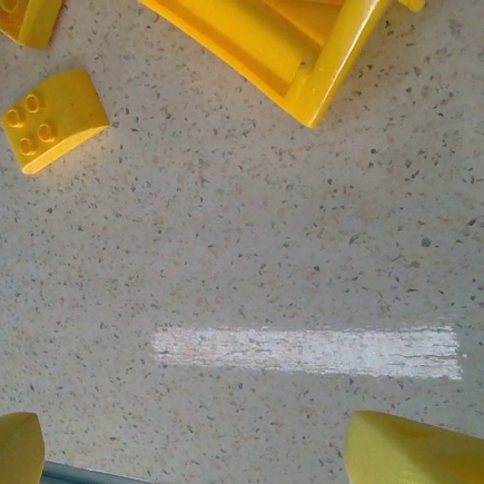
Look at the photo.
- est. length of the curved yellow brick: 2 inches
- the curved yellow brick observed depth: 9 inches
